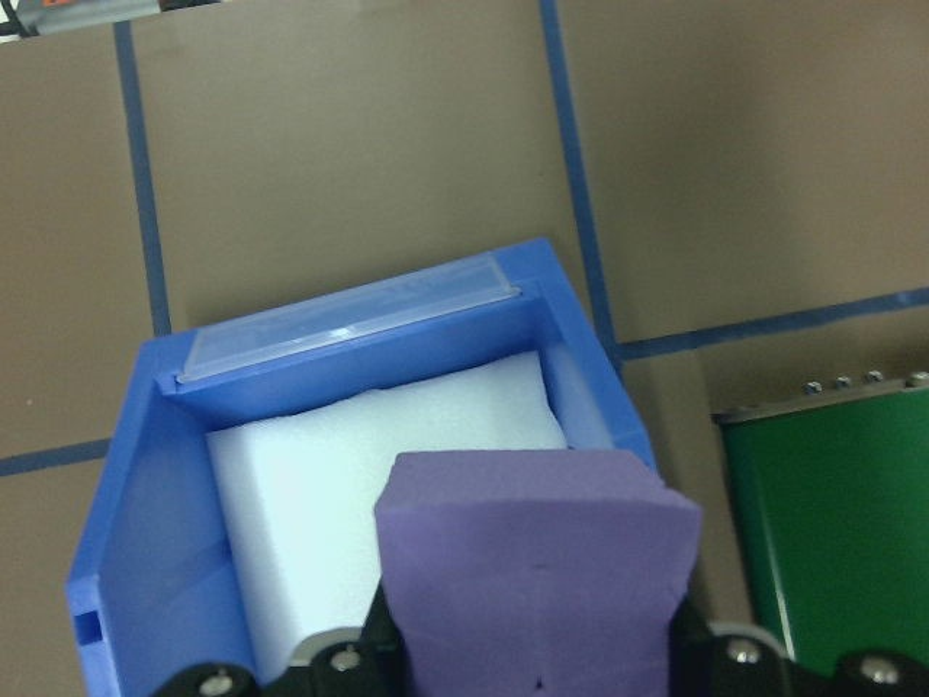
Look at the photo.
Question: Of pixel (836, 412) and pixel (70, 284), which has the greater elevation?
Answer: pixel (836, 412)

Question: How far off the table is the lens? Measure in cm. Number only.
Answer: 36.8

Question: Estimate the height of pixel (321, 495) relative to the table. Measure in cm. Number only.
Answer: 3.5

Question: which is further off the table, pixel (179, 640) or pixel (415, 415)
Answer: pixel (179, 640)

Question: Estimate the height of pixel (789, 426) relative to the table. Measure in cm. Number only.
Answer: 7.1

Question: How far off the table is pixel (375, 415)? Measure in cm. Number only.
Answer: 3.4

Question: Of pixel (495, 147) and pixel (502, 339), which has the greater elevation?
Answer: pixel (502, 339)

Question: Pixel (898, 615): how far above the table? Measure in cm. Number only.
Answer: 7.1

